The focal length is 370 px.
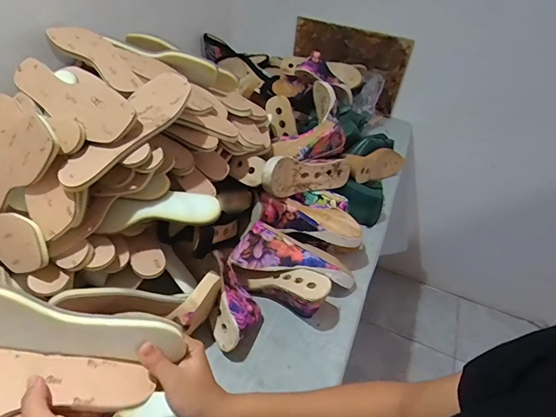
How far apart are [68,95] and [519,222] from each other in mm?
1650

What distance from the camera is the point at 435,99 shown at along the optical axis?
1177mm

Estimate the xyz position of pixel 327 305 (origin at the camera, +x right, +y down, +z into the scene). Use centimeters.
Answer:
(9.6, 18.7, 71.8)

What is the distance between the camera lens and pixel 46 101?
56.5cm

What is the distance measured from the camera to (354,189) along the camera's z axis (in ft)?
2.80

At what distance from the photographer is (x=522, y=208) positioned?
1495mm

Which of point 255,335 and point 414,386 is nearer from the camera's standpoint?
point 414,386

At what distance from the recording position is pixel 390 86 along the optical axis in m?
1.25

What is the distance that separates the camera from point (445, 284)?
1.73 meters

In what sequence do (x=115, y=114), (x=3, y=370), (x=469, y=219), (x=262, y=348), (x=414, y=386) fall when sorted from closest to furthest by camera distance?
(x=3, y=370)
(x=414, y=386)
(x=115, y=114)
(x=262, y=348)
(x=469, y=219)

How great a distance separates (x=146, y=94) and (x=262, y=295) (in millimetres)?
417

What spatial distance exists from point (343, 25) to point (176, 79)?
80.6cm

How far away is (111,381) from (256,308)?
33.8 cm

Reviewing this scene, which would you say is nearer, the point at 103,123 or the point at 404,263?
the point at 103,123

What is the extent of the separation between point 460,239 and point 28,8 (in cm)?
166.1

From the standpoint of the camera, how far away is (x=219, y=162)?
71.3cm

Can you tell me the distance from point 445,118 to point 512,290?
97.6 centimetres

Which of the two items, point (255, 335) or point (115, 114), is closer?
point (115, 114)

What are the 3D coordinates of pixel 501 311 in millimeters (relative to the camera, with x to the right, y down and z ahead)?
(1006, 465, 1672)

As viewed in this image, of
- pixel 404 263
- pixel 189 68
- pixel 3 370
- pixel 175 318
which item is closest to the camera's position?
pixel 3 370

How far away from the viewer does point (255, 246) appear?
707 mm

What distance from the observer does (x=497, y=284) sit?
1.71 m

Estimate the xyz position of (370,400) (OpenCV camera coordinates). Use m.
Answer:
(0.095, 0.199, 0.384)
